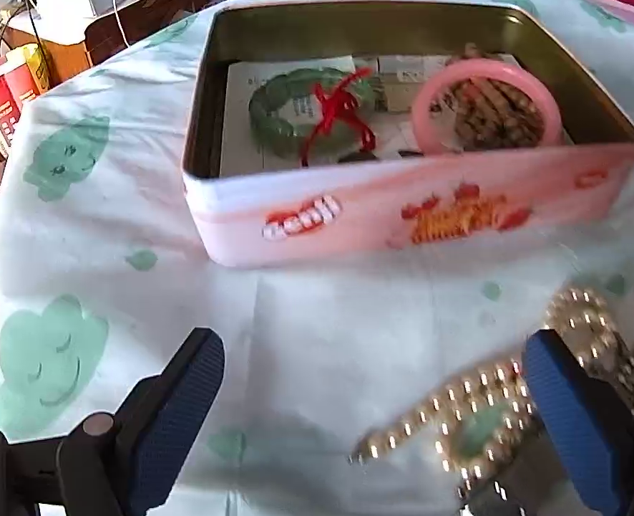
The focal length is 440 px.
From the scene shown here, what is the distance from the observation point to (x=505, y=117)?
20.1 cm

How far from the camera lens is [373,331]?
15.7 cm

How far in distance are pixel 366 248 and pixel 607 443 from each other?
0.123m

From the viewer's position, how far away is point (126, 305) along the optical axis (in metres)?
0.155

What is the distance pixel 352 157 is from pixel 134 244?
0.109 metres

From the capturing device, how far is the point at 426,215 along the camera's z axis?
16.4 centimetres

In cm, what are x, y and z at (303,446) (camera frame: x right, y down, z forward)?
(-0.6, 6.0, 13.1)

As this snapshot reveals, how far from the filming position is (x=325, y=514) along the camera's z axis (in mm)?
116

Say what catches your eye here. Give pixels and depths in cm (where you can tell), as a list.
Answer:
- gold bead chain (461, 410)
- silver watch (500, 504): 10.3 cm
- green bangle (309, 115)
- white cloth (95, 267): 16.5 cm
- tin (409, 196): 15.4 cm
- pink bangle (487, 104)

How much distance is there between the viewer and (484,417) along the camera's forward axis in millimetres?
134

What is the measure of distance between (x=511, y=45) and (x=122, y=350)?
0.938 ft

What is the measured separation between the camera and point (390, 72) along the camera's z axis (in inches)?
9.96

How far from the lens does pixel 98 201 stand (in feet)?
0.614

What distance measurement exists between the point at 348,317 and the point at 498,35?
221 millimetres

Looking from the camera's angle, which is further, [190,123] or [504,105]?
[504,105]

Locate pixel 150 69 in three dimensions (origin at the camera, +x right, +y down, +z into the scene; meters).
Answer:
(-0.113, -0.120, 0.257)

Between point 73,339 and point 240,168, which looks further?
point 240,168

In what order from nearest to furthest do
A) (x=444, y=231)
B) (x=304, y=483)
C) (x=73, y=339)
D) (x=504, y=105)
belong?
1. (x=304, y=483)
2. (x=73, y=339)
3. (x=444, y=231)
4. (x=504, y=105)
